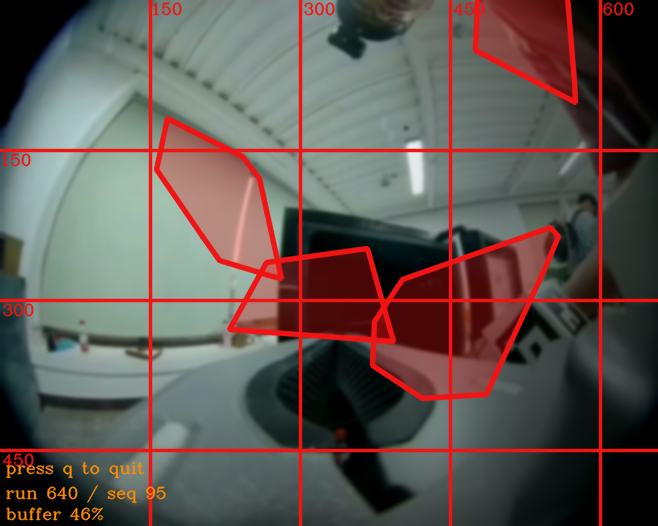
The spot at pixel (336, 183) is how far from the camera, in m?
2.61
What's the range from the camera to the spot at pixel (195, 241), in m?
1.16
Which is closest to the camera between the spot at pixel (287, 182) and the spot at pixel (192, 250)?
spot at pixel (192, 250)
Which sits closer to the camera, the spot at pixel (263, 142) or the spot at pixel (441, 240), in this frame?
spot at pixel (441, 240)
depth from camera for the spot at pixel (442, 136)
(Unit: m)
1.45
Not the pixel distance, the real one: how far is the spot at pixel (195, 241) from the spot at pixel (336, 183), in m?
2.32
